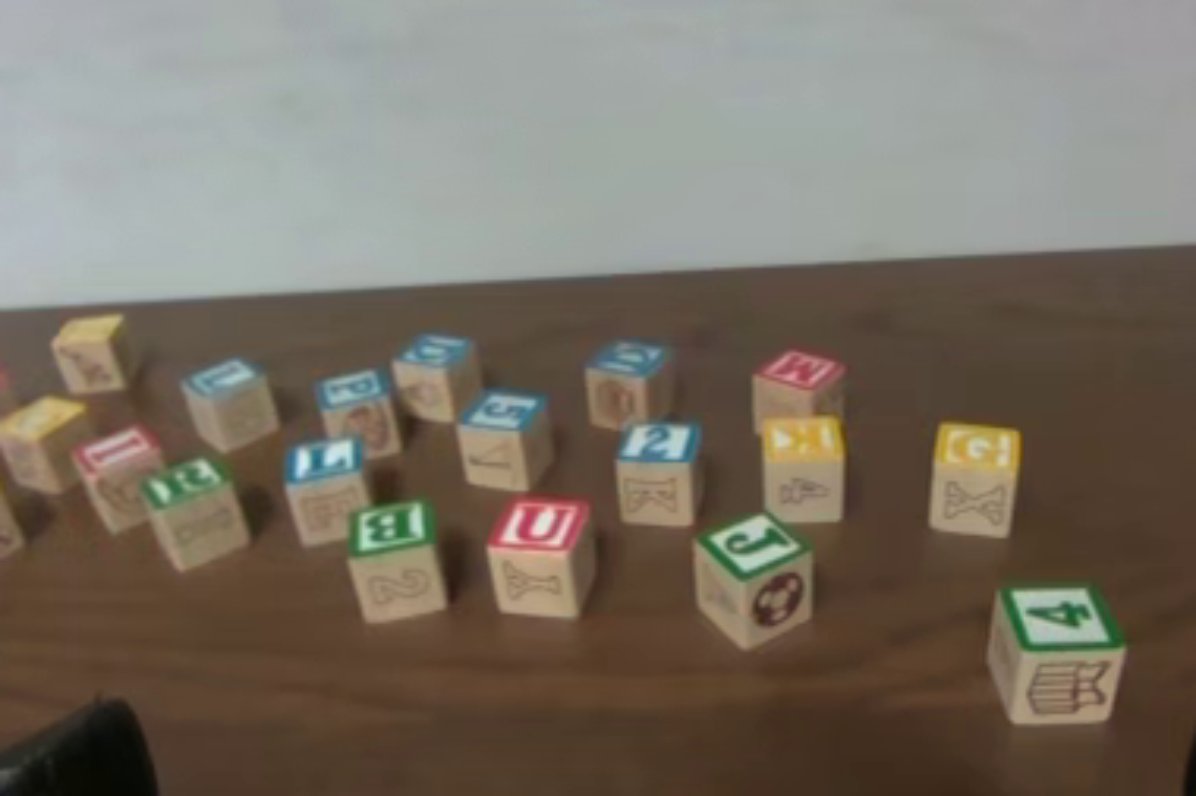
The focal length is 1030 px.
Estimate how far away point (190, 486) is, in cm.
39.8
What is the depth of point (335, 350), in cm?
56.2
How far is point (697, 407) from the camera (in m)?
0.49
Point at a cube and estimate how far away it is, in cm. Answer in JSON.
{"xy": [1059, 643], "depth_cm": 29.7}
